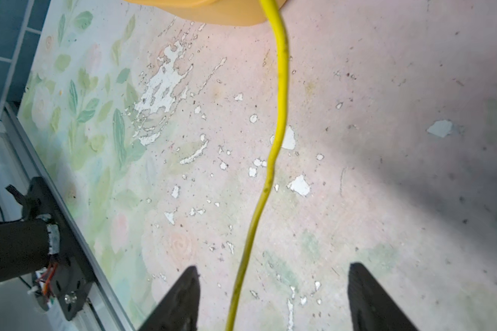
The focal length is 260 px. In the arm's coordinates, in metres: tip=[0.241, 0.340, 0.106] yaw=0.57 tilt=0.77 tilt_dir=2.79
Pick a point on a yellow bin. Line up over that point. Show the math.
Yellow bin: pixel (216, 4)
Where the gripper would land: (336, 227)
Gap right in the image: about -0.054 m
Gap up in the image: about 0.133 m
Image right, in the arm's axes = (cos(yaw), sin(yaw)) = (cos(0.57), sin(0.57)) = (0.842, 0.540)
Image up, in the arm's axes = (-sin(yaw), cos(yaw)) = (-0.540, 0.842)
Move = gap right * image right + gap up * image up = -0.054 * (0.842, 0.540) + 0.133 * (-0.540, 0.842) = (-0.117, 0.083) m
New position = tip + move = (0.241, 0.340) + (-0.117, 0.083) = (0.124, 0.423) m
Length of the move = sqrt((-0.117)^2 + 0.083^2) = 0.143 m
Lined up already (within 0.02 m)? 0.143 >= 0.02, so no
